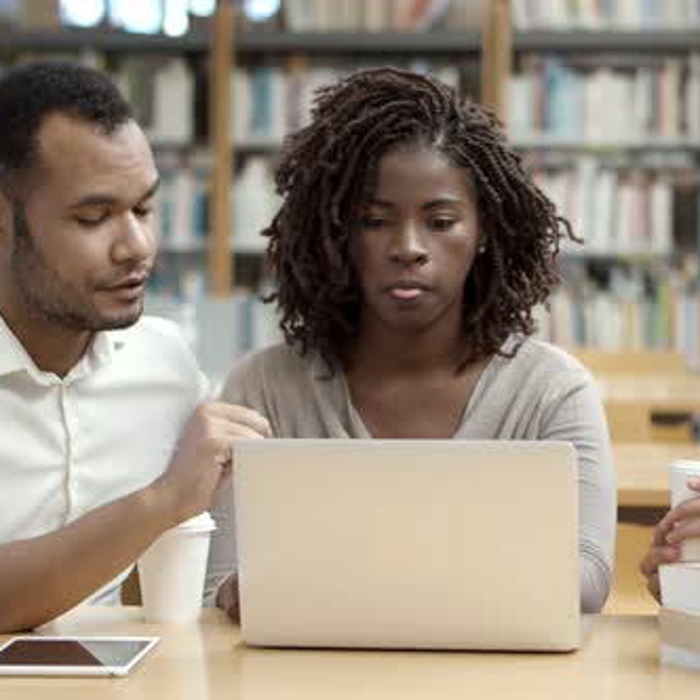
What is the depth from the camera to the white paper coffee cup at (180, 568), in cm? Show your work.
Opposite edges: (200, 514), (182, 623)
True span parallel to the image plane ~ 10.8 cm
Span in the image = sqrt((200 - 182)**2 + (623 - 514)**2) = 110 px
Focal length ~ 2840 px
Depth = focal length * true span / span in the image = 2840 * 10.8 / 110 = 278.8 cm
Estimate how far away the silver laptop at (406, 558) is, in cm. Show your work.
Opposite edges: (235, 541), (579, 545)
True span parallel to the image plane ~ 31.4 cm
Span in the image = sqrt((579 - 235)**2 + (545 - 541)**2) = 344 px
Depth = focal length * true span / span in the image = 2840 * 31.4 / 344 = 259.2 cm
